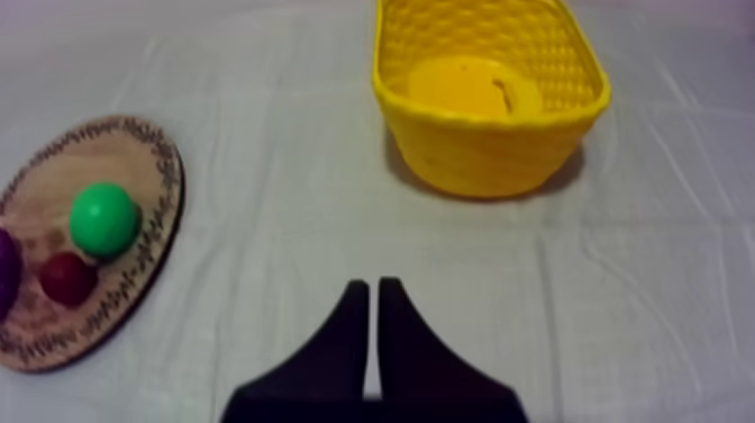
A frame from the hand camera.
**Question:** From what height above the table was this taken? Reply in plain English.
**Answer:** The camera is 29.3 centimetres above the table.

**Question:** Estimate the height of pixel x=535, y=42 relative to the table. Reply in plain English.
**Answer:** Measured up from the table, pixel x=535, y=42 is at 4.9 centimetres.

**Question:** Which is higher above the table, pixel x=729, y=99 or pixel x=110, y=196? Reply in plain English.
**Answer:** Of pixel x=729, y=99 and pixel x=110, y=196, pixel x=110, y=196 is higher.

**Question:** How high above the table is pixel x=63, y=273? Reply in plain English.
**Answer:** Measured up from the table, pixel x=63, y=273 is at 3.9 centimetres.

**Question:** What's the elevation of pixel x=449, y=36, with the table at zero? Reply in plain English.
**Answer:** Measured up from the table, pixel x=449, y=36 is at 3.2 centimetres.

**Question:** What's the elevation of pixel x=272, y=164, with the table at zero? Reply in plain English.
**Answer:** Pixel x=272, y=164 is 0.0 centimetres above the table.

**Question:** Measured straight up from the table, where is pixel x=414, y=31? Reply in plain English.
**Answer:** Pixel x=414, y=31 is 4.9 centimetres above the table.

